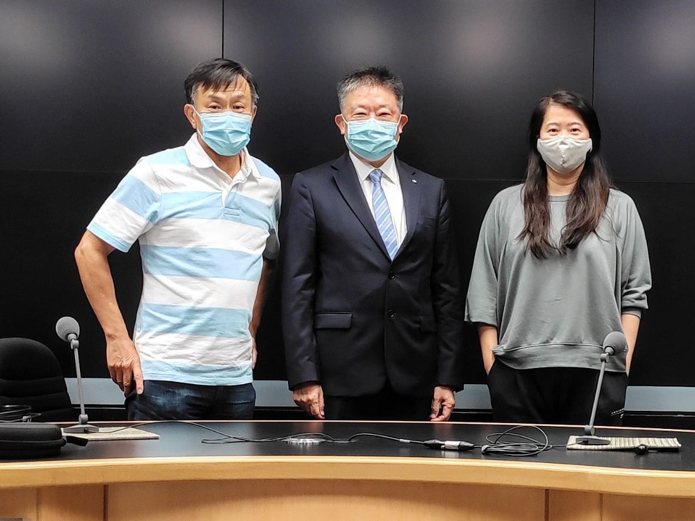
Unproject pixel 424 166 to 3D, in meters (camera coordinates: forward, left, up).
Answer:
(3.44, -0.31, 0.38)

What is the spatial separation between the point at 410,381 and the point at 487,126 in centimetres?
117

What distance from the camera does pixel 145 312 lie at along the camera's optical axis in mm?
2649

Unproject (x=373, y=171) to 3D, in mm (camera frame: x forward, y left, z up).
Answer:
(2991, -91, 311)

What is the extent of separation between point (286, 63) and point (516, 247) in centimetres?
124

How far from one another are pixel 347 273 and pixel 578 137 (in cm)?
91

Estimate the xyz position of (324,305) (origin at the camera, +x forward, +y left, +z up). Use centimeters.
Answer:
(284, 8, -15)

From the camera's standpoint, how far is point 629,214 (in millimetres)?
2872

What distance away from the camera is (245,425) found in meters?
2.19

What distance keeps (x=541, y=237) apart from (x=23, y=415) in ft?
5.39

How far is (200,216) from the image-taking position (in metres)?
2.66

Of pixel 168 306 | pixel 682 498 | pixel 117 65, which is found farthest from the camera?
pixel 117 65

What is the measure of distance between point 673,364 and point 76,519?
100 inches

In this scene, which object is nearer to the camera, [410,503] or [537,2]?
[410,503]

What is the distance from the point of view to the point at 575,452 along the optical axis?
1.80m

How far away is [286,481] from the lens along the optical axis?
65.0 inches

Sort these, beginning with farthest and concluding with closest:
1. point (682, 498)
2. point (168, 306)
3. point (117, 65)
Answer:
point (117, 65), point (168, 306), point (682, 498)

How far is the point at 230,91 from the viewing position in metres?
2.80

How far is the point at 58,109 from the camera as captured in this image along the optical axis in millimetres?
3413

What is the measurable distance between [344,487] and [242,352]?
3.57 feet

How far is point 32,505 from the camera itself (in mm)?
1593

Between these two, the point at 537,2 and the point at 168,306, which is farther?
the point at 537,2
